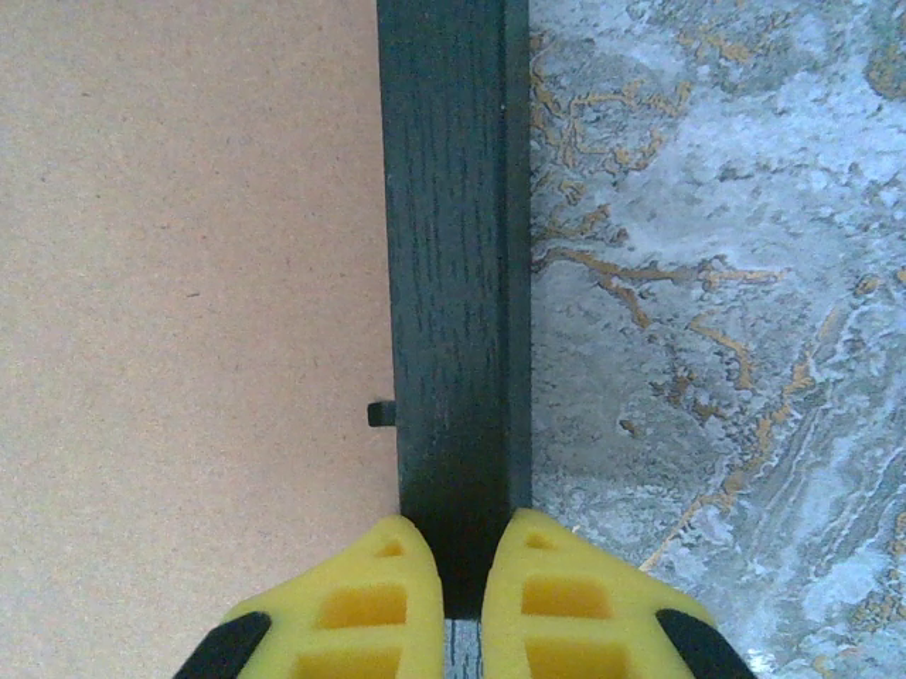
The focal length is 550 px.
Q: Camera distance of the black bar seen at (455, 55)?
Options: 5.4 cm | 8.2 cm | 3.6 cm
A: 8.2 cm
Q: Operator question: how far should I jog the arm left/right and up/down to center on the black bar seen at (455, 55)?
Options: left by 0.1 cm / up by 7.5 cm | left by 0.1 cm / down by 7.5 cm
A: left by 0.1 cm / up by 7.5 cm
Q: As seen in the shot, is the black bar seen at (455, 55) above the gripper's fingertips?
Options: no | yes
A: yes
